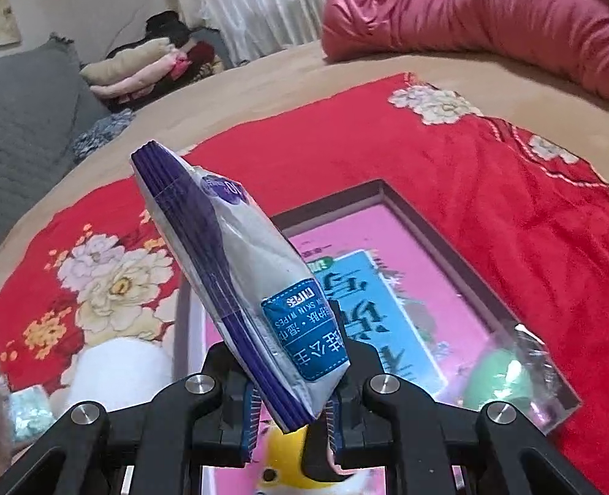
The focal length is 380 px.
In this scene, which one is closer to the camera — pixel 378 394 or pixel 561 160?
pixel 378 394

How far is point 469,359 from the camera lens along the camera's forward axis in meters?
0.230

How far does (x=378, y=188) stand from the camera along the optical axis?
0.396 meters

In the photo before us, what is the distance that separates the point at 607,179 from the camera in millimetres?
301

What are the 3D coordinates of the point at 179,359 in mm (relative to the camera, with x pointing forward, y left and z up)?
(274, 96, -88)

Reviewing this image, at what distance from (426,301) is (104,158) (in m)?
1.107

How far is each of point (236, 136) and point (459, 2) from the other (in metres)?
0.602

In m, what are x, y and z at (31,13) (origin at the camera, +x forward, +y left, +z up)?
(1.452, 1.601, 1.321)

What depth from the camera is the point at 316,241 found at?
1.261ft

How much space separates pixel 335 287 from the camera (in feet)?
1.065

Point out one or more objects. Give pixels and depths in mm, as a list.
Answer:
- wipes pack (234,277): 84 mm
- tray (446,280): 291 mm

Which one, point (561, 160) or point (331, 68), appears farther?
point (331, 68)

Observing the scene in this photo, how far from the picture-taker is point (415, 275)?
307mm

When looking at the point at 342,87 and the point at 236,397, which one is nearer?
the point at 236,397

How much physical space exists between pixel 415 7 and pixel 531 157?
27.34 inches

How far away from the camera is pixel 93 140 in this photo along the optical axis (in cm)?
133.0

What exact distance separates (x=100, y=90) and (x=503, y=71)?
187.0cm

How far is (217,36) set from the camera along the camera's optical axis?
2.337 meters
